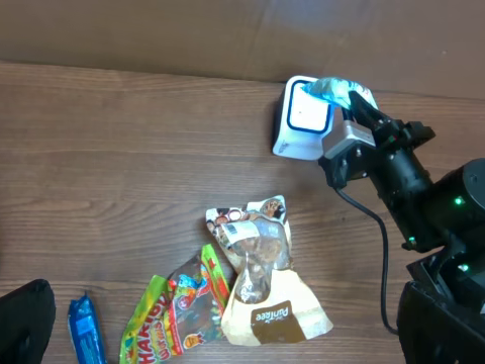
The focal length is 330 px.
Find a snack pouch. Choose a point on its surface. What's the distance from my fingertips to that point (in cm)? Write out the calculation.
Where the fingertips would meet: at (220, 299), depth ≈ 9.5 cm
Snack pouch: at (175, 322), depth ≈ 44.2 cm
Ahead = object depth - fingertip depth = 44.2 - 9.5 = 34.7 cm
Right of the fingertips ≈ -6.5 cm
Down from the fingertips ≈ 15.4 cm
Straight-line distance = sqrt(ahead^2 + right^2 + down^2) = sqrt(34.7^2 + (-6.5)^2 + 15.4^2) = 38.5 cm
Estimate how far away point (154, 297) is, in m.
0.475
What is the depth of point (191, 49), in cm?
57.5
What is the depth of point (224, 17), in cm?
51.3
